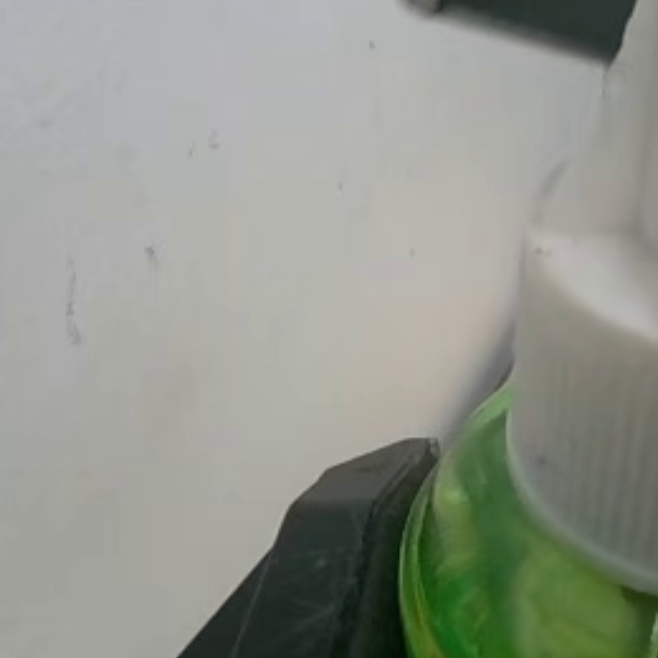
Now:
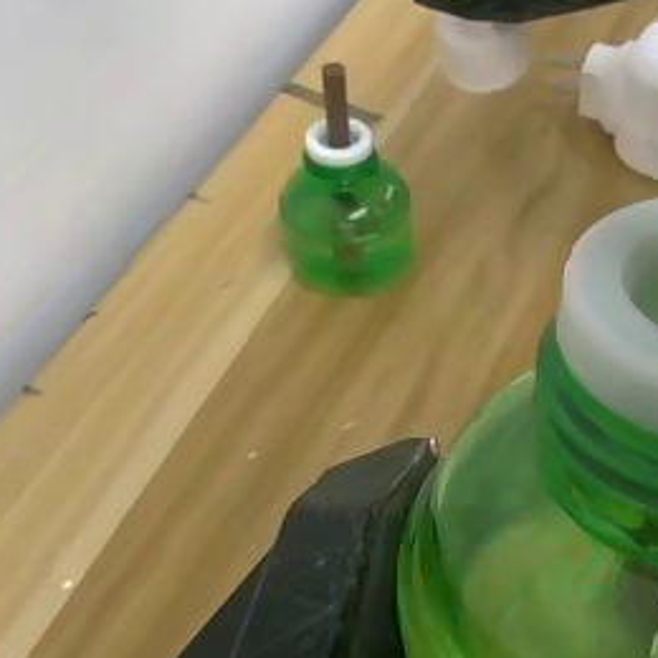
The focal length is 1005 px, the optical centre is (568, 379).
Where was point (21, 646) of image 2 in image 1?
out of view
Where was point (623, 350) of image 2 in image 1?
moved
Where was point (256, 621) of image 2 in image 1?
on the gripper
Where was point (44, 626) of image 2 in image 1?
out of view
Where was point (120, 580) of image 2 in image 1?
out of view
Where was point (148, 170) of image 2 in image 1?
out of view
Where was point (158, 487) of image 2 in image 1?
out of view
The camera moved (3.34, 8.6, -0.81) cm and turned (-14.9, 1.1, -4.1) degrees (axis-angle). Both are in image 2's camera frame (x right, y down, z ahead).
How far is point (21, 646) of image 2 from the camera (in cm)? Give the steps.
Match in image 1: out of view, so can't triangulate
Estimated depth ≈ 25.6 cm
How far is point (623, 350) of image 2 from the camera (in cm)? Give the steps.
Match in image 1: it moved, so can't triangulate
Estimated depth ≈ 6.0 cm
